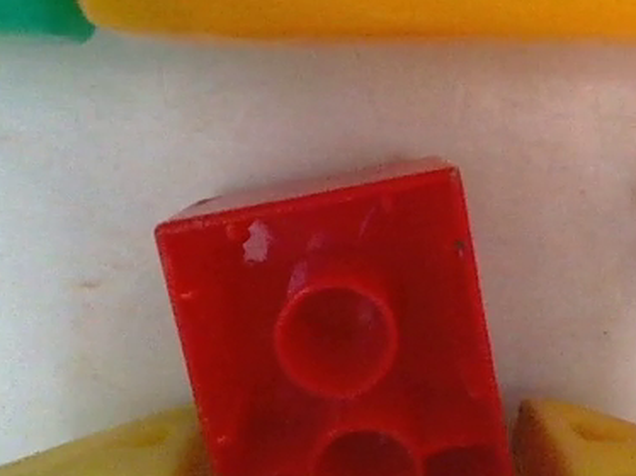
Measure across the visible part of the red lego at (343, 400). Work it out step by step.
True span ≈ 3.2 cm
Opposite edges: (202, 425), (492, 374)
Span in the image = √((492 - 202)² + (425 - 374)²) = 294 px
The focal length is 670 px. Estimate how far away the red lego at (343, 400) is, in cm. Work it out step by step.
Distance from the camera = focal length · true span / span in the image = 670 · 3.2 / 294 = 7.3 cm
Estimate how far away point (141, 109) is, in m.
0.09
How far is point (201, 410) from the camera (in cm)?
7.3
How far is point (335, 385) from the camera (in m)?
0.07
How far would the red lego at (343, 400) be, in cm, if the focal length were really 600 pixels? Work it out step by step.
Distance from the camera = focal length · true span / span in the image = 600 · 3.2 / 294 = 6.5 cm
